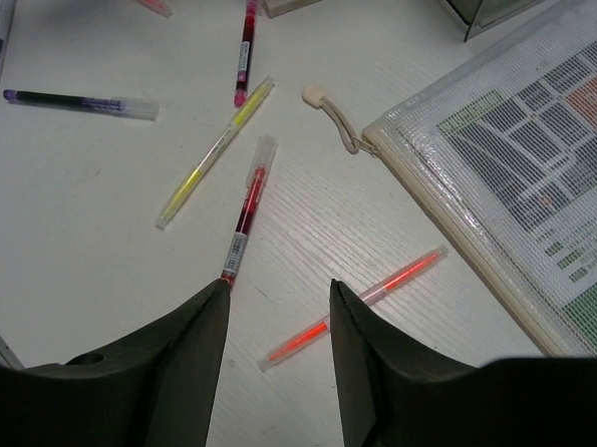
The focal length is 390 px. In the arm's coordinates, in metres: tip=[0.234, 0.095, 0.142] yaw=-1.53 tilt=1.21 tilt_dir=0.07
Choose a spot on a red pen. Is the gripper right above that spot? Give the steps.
Red pen: pixel (265, 154)
Going straight down, the gripper lands at: (297, 329)
Gap right in the image ~ -0.026 m
Gap up in the image ~ 0.131 m
Image right, in the arm's axes = (cos(yaw), sin(yaw)) = (cos(-1.53), sin(-1.53)) = (0.041, -0.999)
Image up, in the arm's axes = (-sin(yaw), cos(yaw)) = (0.999, 0.041)
Move = gap right * image right + gap up * image up = -0.026 * (0.041, -0.999) + 0.131 * (0.999, 0.041) = (0.130, 0.031) m
New position = tip + move = (0.234, 0.095) + (0.130, 0.031) = (0.364, 0.126) m
Distance to move = sqrt(0.130**2 + 0.031**2) = 0.134 m
Lined up (within 0.02 m)? 0.134 >= 0.02, so no
